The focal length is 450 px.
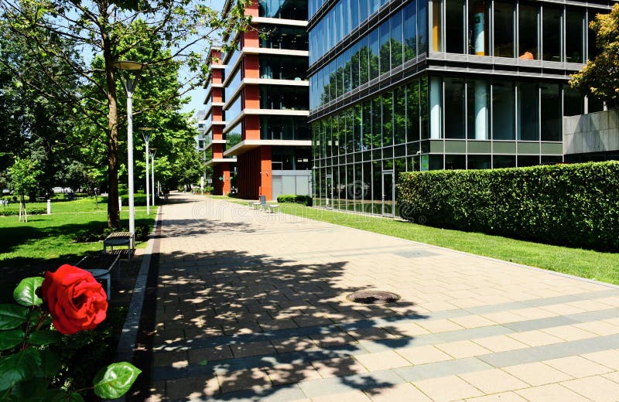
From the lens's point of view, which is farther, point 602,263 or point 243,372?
point 602,263

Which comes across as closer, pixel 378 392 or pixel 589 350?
pixel 378 392

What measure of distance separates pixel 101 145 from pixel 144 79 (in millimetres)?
19566

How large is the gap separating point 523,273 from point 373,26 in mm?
18677

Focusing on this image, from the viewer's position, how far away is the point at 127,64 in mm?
13055

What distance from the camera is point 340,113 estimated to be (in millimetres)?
28875

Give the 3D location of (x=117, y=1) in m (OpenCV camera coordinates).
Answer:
(-2.42, -2.52, 5.65)

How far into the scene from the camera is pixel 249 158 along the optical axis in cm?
5647

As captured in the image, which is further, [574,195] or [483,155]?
[483,155]

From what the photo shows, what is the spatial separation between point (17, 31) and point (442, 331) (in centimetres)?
1401

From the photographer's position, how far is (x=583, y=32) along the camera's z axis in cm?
2055

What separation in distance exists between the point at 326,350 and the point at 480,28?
18.6 metres

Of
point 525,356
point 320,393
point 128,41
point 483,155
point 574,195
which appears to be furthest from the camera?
point 483,155

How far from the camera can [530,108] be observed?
20.2m

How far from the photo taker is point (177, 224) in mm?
21141

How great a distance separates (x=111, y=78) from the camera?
47.1 ft

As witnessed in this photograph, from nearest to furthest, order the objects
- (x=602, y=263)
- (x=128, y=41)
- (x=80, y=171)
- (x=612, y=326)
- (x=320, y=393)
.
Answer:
(x=320, y=393), (x=612, y=326), (x=602, y=263), (x=128, y=41), (x=80, y=171)

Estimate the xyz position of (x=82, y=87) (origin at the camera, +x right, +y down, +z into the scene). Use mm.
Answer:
(-8074, -4030, 15898)

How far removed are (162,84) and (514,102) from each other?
28814 mm

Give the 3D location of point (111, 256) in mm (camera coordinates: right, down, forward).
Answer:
(-4020, 1125, 9094)

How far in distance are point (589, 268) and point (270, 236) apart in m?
9.63

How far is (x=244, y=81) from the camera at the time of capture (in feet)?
157

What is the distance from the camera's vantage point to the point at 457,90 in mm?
19484
